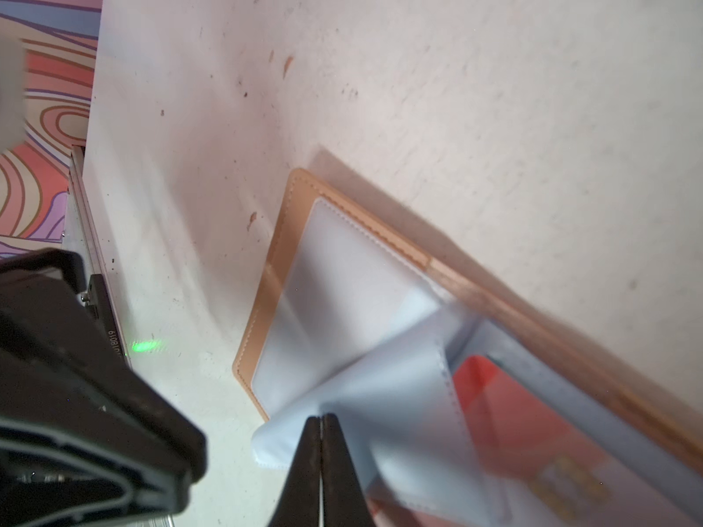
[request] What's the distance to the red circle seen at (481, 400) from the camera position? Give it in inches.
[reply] 3.0
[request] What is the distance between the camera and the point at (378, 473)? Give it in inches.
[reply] 3.7
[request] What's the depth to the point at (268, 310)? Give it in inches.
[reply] 5.2
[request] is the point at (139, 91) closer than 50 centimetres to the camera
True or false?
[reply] true
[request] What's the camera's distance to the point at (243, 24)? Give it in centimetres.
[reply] 13.3
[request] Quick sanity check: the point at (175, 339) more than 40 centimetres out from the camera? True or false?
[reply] false
